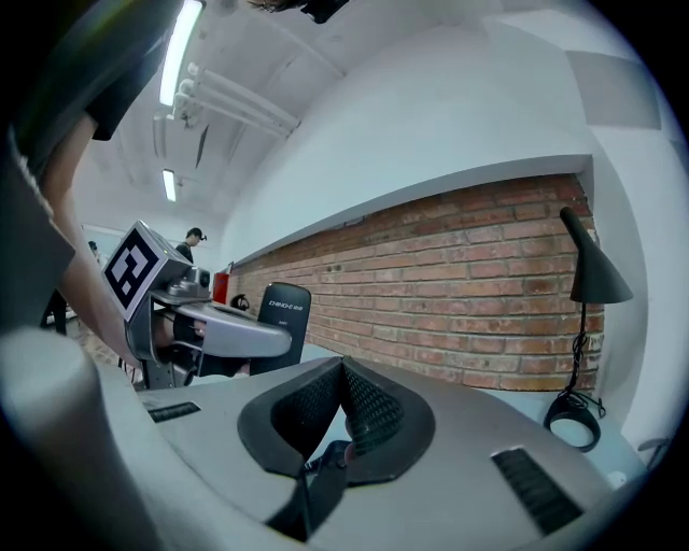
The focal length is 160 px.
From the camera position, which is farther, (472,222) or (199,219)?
(199,219)

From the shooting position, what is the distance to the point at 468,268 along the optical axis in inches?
17.94

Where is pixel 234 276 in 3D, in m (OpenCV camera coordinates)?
(-1.955, 0.033, 2.560)

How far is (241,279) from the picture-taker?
214.9 cm

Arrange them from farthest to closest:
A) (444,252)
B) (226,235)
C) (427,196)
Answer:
(226,235) > (427,196) > (444,252)

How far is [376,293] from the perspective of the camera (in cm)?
67.9

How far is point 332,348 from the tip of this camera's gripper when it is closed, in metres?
0.775

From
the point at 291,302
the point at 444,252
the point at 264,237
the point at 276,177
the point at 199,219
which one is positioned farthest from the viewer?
the point at 199,219

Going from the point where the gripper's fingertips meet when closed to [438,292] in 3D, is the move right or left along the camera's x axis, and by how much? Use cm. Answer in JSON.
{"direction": "right", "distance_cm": 33.0}

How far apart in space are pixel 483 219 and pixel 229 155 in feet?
11.028

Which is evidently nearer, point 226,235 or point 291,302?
point 291,302

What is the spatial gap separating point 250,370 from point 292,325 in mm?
63

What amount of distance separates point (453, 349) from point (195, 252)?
546.9cm

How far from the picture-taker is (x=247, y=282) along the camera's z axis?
1.935 meters

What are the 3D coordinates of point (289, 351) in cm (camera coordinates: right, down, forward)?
(-5.2, 7.3, 14.1)

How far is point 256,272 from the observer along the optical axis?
1.706 metres

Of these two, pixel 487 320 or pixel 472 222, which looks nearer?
pixel 487 320

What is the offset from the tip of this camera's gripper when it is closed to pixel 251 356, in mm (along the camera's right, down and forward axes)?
(-71, 16, 10)

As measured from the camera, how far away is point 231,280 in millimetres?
2643

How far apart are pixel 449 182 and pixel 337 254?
0.608 meters

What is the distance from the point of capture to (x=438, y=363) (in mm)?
470

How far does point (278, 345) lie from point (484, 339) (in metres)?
0.573

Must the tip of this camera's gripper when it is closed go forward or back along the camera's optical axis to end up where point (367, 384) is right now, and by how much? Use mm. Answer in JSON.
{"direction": "back", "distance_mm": 28}

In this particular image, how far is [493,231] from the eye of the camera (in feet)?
1.340

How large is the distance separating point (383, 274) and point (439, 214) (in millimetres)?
323

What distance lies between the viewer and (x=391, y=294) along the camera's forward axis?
632mm

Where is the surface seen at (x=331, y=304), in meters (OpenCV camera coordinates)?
(-0.072, 0.158, 0.849)
